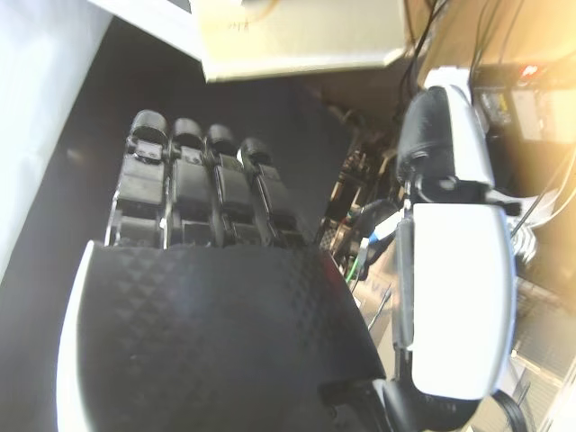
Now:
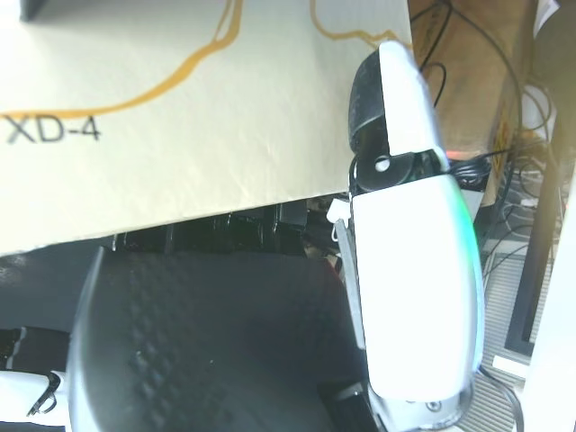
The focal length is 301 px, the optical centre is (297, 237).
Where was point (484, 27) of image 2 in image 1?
out of view
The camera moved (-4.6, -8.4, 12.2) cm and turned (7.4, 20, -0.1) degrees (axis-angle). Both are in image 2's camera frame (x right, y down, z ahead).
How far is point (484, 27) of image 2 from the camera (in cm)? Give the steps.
In image 1: out of view, so can't triangulate
Estimated depth ~ 51.6 cm
